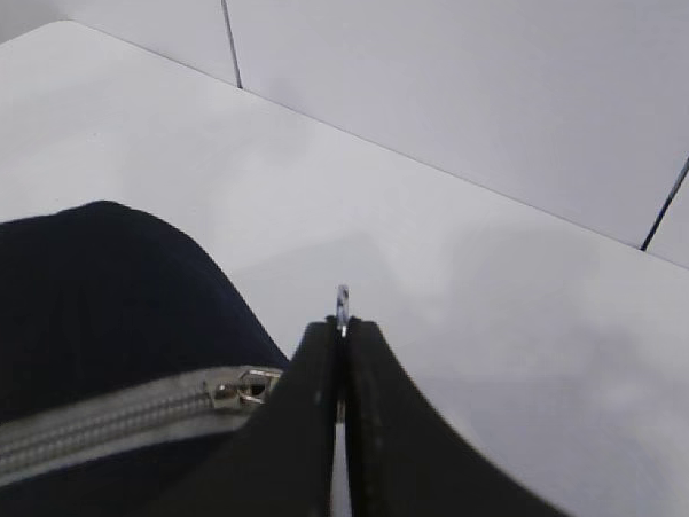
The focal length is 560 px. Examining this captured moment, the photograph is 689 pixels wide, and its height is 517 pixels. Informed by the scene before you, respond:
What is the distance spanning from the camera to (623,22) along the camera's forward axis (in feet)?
1.08

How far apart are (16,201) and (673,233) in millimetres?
520

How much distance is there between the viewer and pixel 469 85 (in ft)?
1.38

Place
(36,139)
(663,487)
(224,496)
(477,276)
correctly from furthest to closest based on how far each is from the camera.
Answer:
(36,139)
(477,276)
(663,487)
(224,496)

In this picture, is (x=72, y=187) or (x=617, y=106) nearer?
(x=617, y=106)

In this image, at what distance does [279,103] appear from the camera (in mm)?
570

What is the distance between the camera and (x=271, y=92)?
1.853 feet

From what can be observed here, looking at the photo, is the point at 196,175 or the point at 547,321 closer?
the point at 547,321

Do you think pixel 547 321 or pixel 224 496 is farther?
pixel 547 321

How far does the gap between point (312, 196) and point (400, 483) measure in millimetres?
420

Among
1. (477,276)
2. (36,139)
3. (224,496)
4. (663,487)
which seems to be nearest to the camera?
(224,496)

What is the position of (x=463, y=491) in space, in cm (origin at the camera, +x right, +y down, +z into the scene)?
(1.3, 2.6, 6.5)

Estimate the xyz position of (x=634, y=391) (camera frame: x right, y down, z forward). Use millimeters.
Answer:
(174, 80, 344)

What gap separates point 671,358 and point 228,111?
44.0 cm

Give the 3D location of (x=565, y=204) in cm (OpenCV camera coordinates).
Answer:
(17.2, -4.2, 43.9)

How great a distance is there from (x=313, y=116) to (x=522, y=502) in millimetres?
517

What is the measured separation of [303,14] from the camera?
0.47 metres

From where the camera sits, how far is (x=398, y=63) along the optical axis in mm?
445

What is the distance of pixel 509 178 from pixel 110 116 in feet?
1.30

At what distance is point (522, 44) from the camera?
1.226 ft

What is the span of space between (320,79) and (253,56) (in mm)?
81

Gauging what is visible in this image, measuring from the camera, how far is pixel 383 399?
0.285 feet

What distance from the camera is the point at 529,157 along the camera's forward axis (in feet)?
1.41
